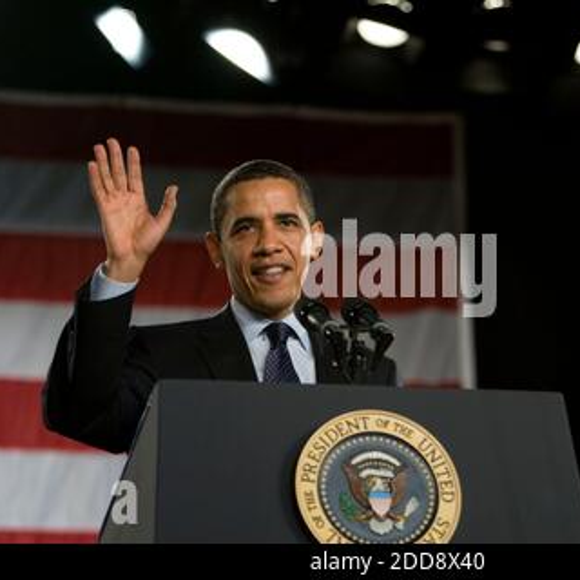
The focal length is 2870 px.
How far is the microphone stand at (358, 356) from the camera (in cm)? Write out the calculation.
Edge pixels: (355, 327), (355, 379)
True size across the line of sight ≈ 7.7 cm
Size in pixels = 379 - 327 = 52 px
Depth = focal length × true size / size in pixels = 2870 × 7.7 / 52 = 425.0 cm
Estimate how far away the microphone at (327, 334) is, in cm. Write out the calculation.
Edge pixels: (301, 299), (346, 370)
True size across the line of sight ≈ 12.2 cm
Size in pixels = √((346 - 301)² + (370 - 299)²) = 84 px
Depth = focal length × true size / size in pixels = 2870 × 12.2 / 84 = 416.8 cm
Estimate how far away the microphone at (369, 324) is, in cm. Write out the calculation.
Edge pixels: (356, 297), (371, 370)
True size across the line of sight ≈ 10.6 cm
Size in pixels = √((371 - 356)² + (370 - 297)²) = 75 px
Depth = focal length × true size / size in pixels = 2870 × 10.6 / 75 = 405.6 cm
